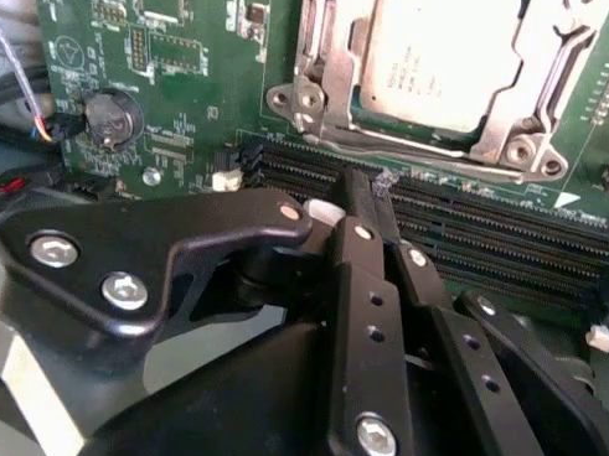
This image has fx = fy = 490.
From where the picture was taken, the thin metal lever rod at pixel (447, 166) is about 167 mm away.
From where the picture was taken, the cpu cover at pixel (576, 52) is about 134 mm away.
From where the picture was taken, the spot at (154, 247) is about 82 mm away.
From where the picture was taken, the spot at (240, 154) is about 176 mm away.
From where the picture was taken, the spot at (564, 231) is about 166 mm away.
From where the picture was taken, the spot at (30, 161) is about 231 mm away.
